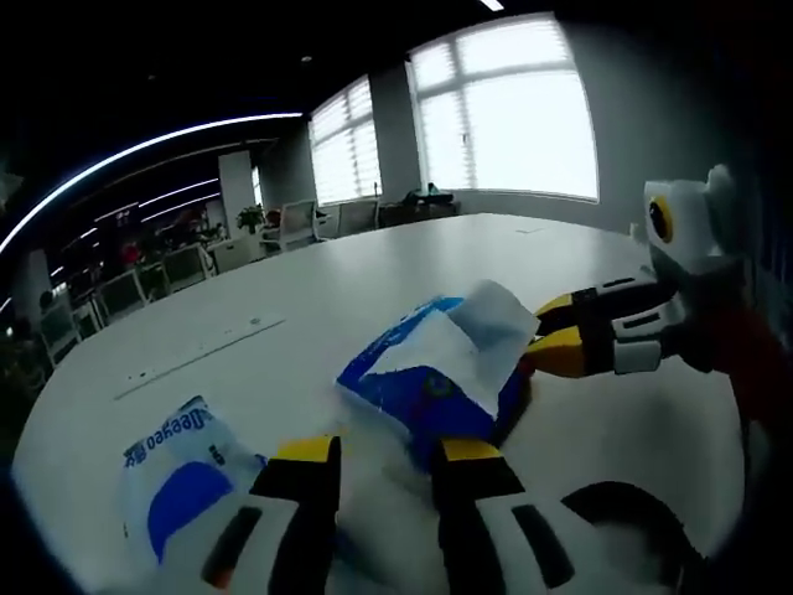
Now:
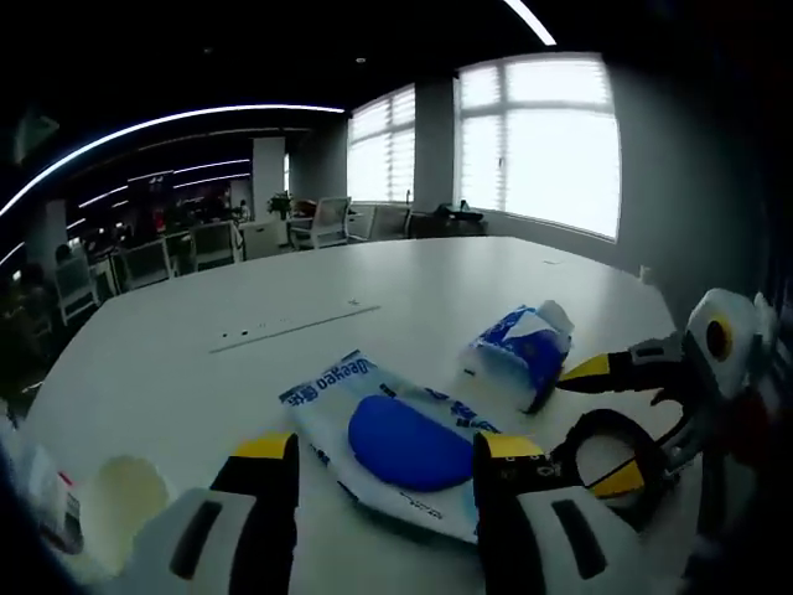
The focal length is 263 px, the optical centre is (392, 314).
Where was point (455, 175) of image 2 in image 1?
[420, 159]
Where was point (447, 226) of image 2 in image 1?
[417, 212]
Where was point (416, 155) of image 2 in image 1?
[379, 146]
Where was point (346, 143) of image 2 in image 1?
[309, 146]
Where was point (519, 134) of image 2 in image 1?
[480, 106]
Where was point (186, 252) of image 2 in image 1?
[161, 281]
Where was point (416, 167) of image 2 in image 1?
[381, 158]
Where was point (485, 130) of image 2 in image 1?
[444, 108]
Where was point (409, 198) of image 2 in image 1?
[377, 191]
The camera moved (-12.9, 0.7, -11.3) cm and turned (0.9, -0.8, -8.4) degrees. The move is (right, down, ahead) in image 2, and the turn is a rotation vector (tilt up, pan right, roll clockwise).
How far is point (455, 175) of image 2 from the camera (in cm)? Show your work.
Match in image 1: (420, 159)
Lens distortion: too large to triangulate
Depth by eye: about 236.1 cm
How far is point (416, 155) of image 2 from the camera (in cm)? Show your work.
Match in image 1: (379, 146)
Lens distortion: too large to triangulate
Depth by eye: about 266.0 cm
